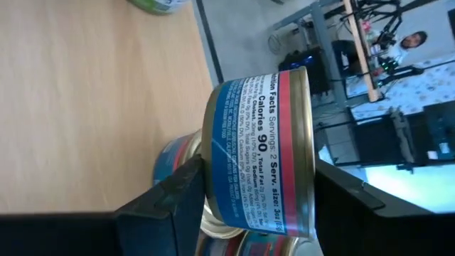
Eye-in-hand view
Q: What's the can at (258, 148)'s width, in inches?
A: 1.6 in
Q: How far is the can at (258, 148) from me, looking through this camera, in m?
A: 0.083 m
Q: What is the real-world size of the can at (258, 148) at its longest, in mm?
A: 63 mm
